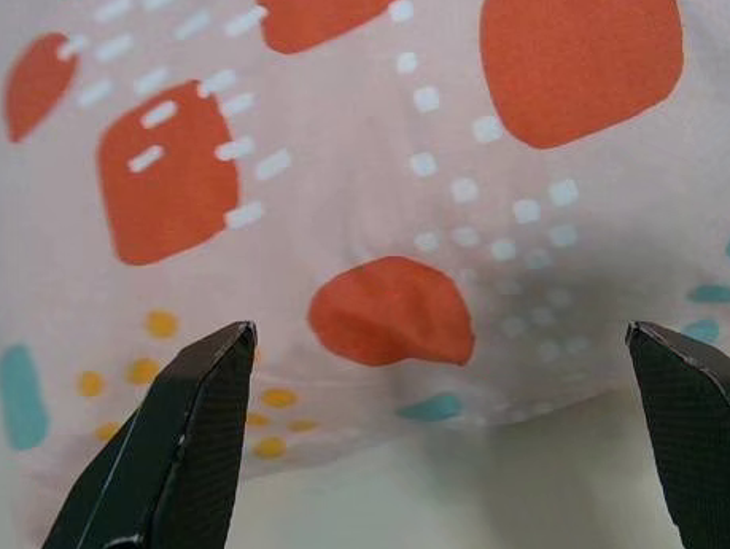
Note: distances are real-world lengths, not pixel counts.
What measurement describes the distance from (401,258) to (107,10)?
111 mm

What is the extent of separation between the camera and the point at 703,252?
0.517ft

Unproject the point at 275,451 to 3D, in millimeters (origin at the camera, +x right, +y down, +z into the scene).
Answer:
(-32, 64, 237)

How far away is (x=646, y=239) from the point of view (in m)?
0.156

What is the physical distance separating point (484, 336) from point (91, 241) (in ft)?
0.383

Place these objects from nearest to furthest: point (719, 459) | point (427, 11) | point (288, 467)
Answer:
1. point (719, 459)
2. point (427, 11)
3. point (288, 467)

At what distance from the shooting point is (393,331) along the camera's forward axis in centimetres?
18.0

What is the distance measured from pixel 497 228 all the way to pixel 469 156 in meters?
0.020

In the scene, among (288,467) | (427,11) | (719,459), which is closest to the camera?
(719,459)

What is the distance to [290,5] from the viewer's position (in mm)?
164

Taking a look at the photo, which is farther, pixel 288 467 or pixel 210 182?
pixel 288 467

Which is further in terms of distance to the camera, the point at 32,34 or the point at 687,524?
the point at 32,34

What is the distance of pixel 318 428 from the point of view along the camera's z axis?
22.3cm

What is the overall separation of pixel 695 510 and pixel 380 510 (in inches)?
6.63

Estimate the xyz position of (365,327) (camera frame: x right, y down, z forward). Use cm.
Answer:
(0.0, 1.5, 18.0)

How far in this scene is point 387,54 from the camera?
0.157 meters

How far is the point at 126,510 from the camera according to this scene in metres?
0.068

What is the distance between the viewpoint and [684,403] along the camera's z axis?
0.296ft

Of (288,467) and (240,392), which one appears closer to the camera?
(240,392)

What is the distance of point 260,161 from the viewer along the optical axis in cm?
17.0

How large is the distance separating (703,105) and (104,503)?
0.138m

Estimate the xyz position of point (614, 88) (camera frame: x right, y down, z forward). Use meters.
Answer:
(0.056, -0.042, 0.142)
